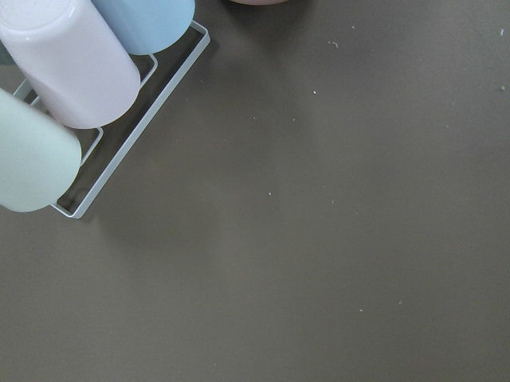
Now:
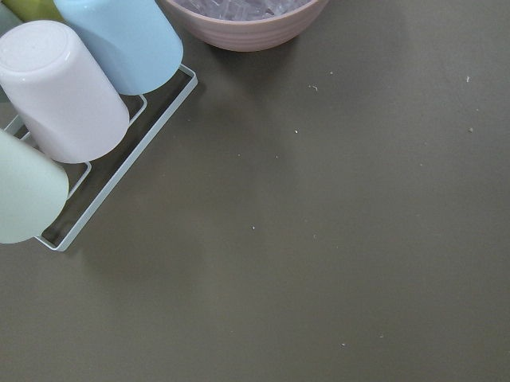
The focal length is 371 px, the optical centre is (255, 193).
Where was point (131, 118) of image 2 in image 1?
[142, 80]
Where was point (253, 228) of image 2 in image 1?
[270, 193]
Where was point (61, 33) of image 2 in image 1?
out of view
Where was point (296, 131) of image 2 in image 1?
[314, 92]
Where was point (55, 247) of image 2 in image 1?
[71, 215]
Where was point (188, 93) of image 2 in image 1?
[200, 52]
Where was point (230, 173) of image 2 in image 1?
[246, 137]
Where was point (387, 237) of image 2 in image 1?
[409, 203]
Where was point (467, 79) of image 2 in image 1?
[501, 33]
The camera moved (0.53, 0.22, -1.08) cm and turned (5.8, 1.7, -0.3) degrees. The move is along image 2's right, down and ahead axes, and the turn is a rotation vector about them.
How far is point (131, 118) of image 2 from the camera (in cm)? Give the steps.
Same point in image 1: (142, 80)
Lens distortion: small
Corrected for the turn = (142, 80) rotated by (-5.8, -1.7, 0.3) degrees = (133, 118)
Shift in x = 133 − 131 = 2 px, too small to triangulate
Depth by eye ≈ 39.1 cm
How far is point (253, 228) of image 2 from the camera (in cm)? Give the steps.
Same point in image 1: (270, 193)
Lens distortion: small
Corrected for the turn = (270, 193) rotated by (-5.8, -1.7, 0.3) degrees = (259, 231)
Shift in x = 259 − 253 = 6 px, too small to triangulate
Depth by eye ≈ 36.4 cm
